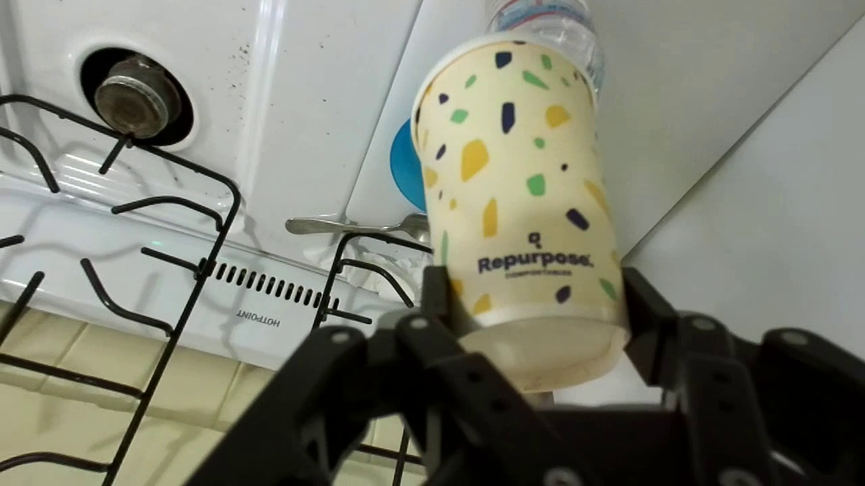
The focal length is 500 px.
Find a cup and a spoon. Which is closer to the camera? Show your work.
Cup: at (503, 112), depth ≈ 17.3 cm
Spoon: at (413, 225), depth ≈ 53.1 cm
Depths: 17.3 < 53.1
Closer to the camera: cup
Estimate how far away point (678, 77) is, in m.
0.414
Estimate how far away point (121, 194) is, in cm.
54.1
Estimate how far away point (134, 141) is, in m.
0.495
